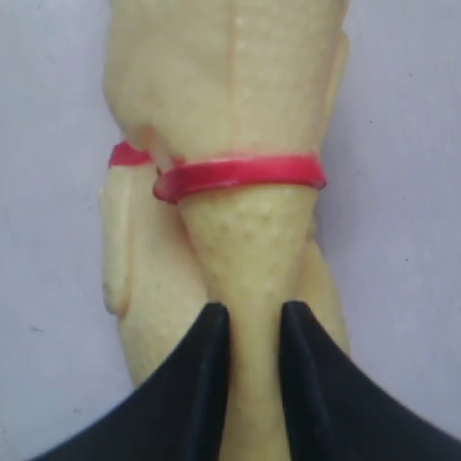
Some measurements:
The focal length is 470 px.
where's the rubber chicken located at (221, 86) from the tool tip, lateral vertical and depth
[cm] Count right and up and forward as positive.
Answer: -1, 6, 1
